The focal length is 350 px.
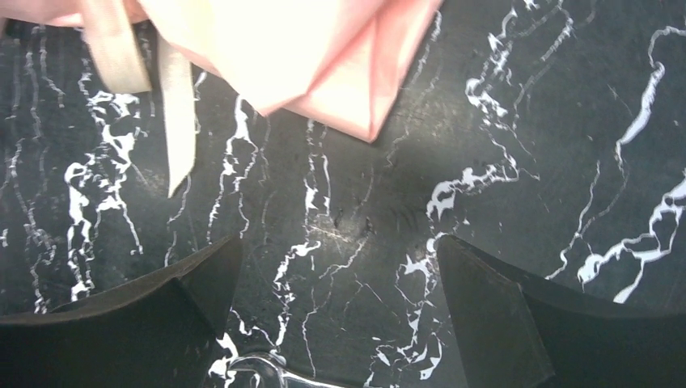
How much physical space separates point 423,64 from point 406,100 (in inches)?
0.99

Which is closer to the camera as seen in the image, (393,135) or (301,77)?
(301,77)

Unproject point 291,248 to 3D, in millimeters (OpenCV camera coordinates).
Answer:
(-39, 38, 262)

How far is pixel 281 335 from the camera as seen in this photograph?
27.5 cm

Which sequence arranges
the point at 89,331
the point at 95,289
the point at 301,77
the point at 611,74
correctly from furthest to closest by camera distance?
the point at 95,289
the point at 611,74
the point at 301,77
the point at 89,331

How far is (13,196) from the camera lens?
297mm

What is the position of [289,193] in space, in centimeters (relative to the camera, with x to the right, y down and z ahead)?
(-4.0, -0.3, 25.6)

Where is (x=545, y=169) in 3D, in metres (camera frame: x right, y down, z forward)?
(0.130, -0.018, 0.224)

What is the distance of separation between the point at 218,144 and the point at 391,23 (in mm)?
146

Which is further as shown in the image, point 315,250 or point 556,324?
point 315,250

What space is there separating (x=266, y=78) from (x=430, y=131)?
114mm

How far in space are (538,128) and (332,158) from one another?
0.135 metres

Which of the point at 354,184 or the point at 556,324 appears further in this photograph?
the point at 354,184

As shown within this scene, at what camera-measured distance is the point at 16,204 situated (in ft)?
0.976

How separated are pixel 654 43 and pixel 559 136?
71mm

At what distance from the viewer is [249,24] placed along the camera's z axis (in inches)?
6.70

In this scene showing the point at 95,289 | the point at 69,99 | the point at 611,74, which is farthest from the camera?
the point at 95,289

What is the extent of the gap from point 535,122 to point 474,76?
0.049 metres

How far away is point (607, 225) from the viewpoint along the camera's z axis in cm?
22.3

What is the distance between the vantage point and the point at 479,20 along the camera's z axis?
0.713 feet

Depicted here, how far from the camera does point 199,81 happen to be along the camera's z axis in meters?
0.254

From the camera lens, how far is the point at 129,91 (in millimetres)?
243

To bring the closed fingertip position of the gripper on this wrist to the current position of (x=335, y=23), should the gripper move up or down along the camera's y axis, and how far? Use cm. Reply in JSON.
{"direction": "up", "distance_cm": 10.3}

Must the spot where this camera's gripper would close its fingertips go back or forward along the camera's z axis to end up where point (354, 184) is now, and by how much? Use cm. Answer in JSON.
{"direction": "forward", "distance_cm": 9.8}

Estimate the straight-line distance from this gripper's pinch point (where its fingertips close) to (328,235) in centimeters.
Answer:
10.7

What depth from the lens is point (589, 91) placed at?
21.3 centimetres

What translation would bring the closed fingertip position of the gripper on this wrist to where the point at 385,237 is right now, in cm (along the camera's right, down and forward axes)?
(3.1, 0.9, 10.0)
